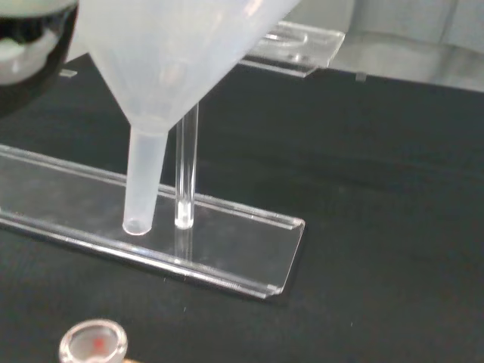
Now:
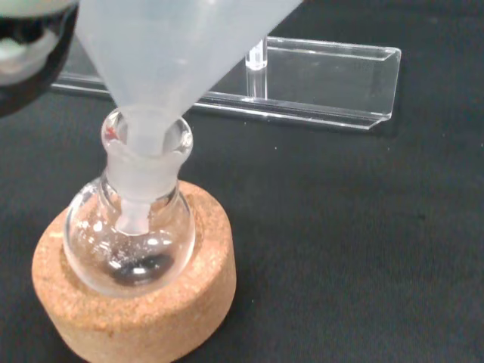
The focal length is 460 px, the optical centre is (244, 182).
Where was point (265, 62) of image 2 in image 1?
[191, 221]
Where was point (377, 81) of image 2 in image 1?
[280, 251]
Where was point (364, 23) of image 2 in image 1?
[284, 186]
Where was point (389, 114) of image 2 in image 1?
[282, 288]
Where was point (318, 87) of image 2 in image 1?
[232, 251]
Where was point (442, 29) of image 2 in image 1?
[345, 200]
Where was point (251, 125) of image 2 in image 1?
[169, 284]
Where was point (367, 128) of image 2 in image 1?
[264, 297]
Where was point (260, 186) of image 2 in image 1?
[164, 351]
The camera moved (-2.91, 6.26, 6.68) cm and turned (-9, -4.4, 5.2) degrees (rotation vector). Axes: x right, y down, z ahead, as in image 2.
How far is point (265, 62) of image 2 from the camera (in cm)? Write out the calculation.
Match in image 1: (191, 221)
Lens distortion: small
Corrected for the turn = (191, 221) rotated by (9, 4.4, -5.2) degrees = (227, 152)
Parallax in y = 152 − 62 = 90 px
Pixels from centre = 152 − 182 = -30 px
Depth = (focal length × move down − pixels from centre × move ahead) ÷ parallax = (460 × 6.26 − (-30) × 6.68) ÷ 90 = (2879.6 − (-200.4)) ÷ 90 = 3080 ÷ 90 = 34.2 cm
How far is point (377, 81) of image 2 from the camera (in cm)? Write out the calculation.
Match in image 1: (280, 251)
Lens distortion: small
Corrected for the turn = (280, 251) rotated by (9, 4.4, -5.2) degrees = (318, 173)
Parallax in y = 173 − 81 = 92 px
Pixels from centre = 173 − 182 = -9 px
Depth = (focal length × move down − pixels from centre × move ahead) ÷ parallax = (460 × 6.26 − (-9) × 6.68) ÷ 92 = (2879.6 − (-60.12)) ÷ 92 = 2939.72 ÷ 92 = 32.0 cm
